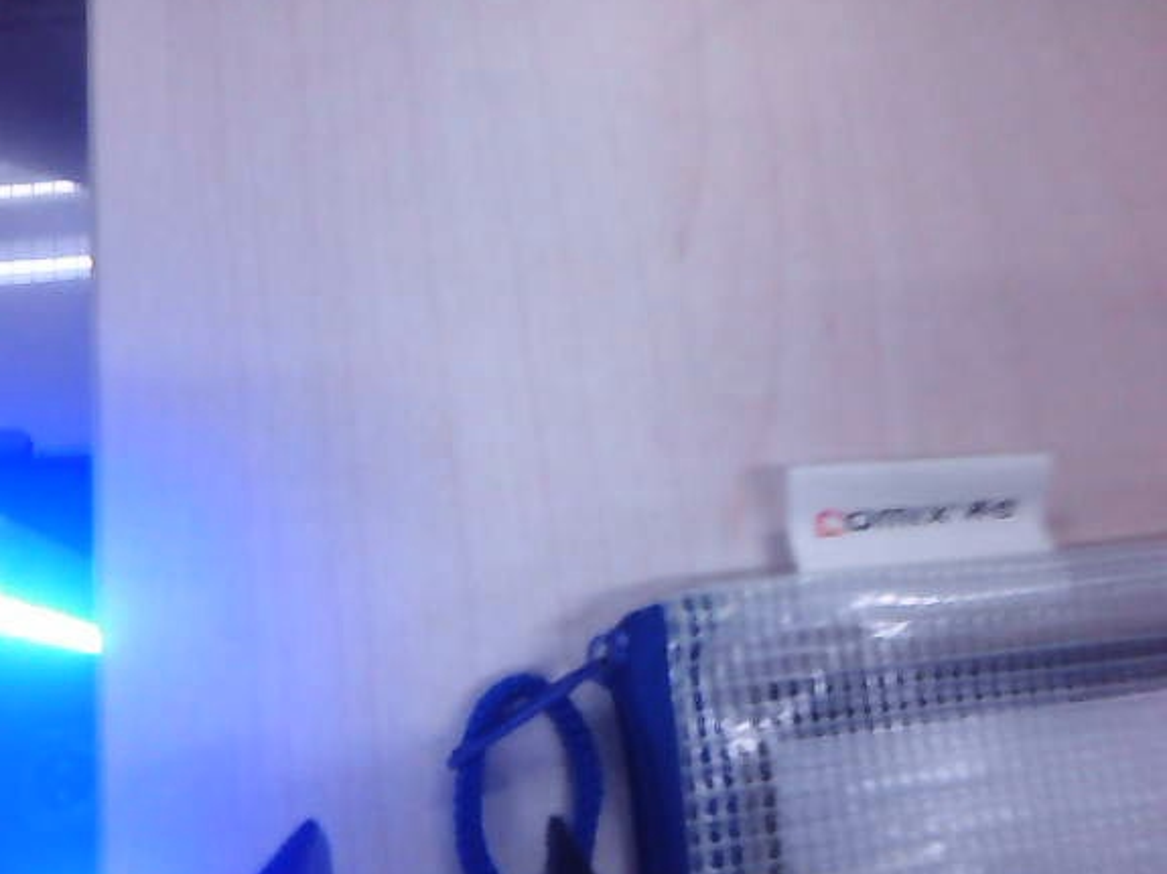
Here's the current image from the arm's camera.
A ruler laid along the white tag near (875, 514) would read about 0.041 m.
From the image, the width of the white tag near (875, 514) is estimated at 0.016 m.
